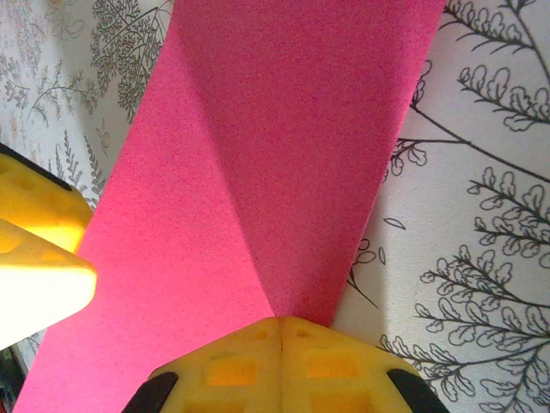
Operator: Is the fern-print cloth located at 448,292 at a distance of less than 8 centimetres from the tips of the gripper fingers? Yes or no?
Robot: yes
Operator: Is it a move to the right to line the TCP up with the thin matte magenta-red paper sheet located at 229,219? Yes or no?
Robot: no
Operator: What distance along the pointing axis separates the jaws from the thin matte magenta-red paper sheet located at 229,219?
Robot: Looks like 2.2 centimetres.
